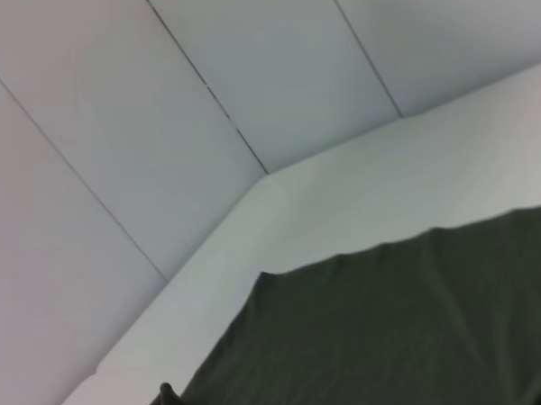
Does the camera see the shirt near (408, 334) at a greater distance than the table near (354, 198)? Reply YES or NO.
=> NO.
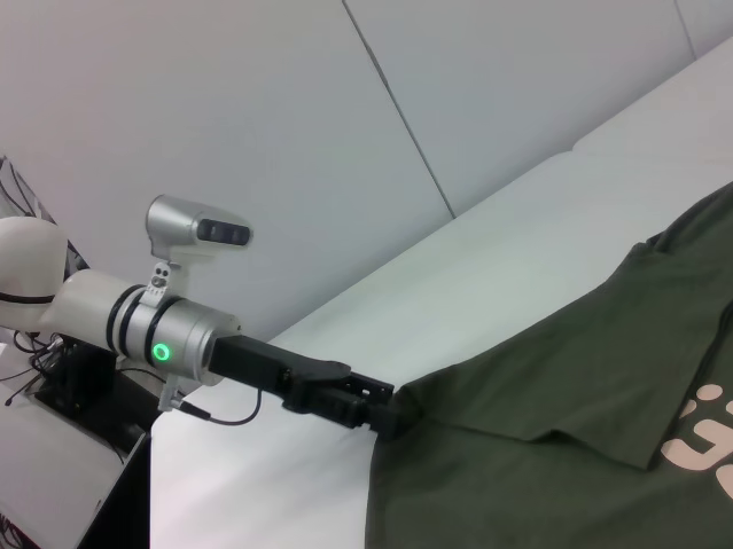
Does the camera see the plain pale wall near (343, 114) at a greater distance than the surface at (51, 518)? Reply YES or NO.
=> NO.
